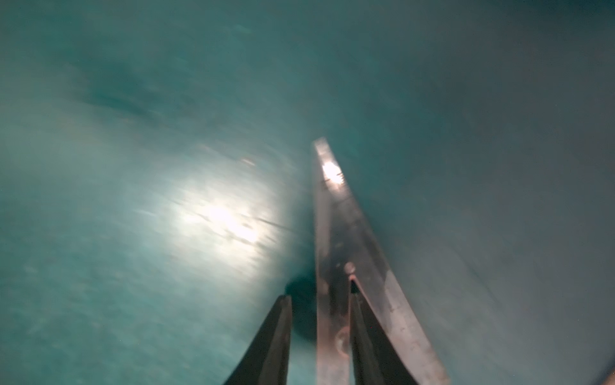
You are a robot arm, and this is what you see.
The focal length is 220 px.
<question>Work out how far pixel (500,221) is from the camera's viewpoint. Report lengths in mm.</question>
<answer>93</answer>
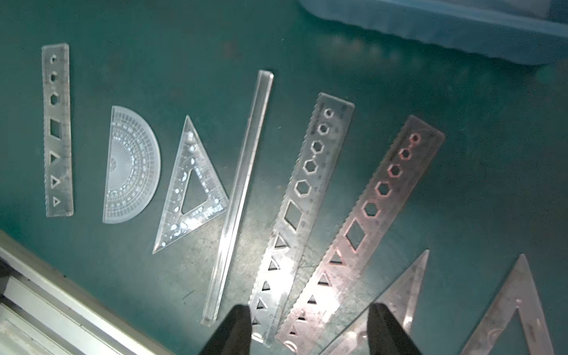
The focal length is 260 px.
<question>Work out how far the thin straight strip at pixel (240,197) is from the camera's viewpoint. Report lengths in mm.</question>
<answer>241</answer>
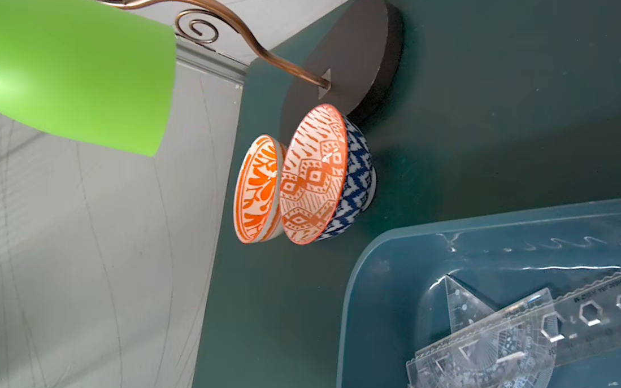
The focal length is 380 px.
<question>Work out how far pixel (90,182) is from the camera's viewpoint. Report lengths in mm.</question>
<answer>673</answer>
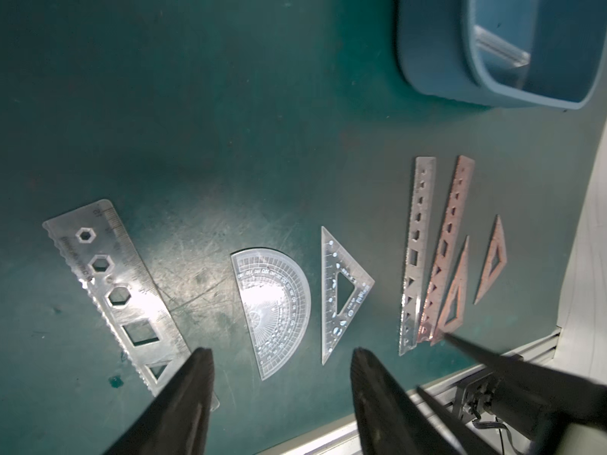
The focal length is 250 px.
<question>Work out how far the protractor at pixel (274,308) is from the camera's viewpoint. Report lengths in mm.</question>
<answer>200</answer>
